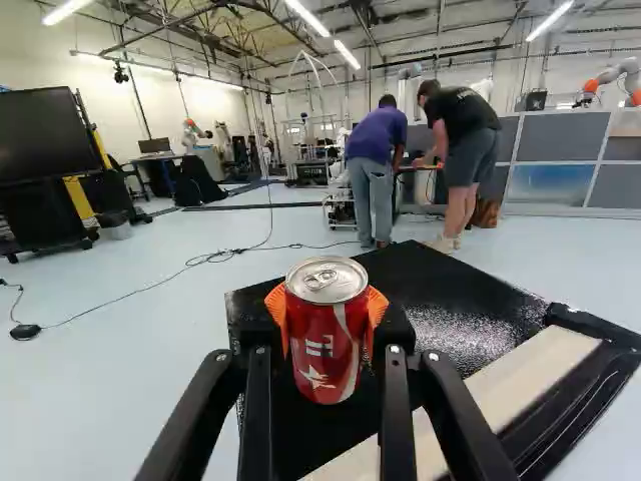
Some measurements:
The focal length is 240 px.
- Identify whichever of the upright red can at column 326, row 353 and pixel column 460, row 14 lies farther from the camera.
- Pixel column 460, row 14.
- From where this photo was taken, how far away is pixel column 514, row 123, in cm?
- ~275.5 cm.
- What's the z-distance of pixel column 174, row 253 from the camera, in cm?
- ~280.1 cm.
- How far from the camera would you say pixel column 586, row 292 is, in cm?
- ~165.6 cm.
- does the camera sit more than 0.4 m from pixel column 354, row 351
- No.
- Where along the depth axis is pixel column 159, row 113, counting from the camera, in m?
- ~6.086 m.
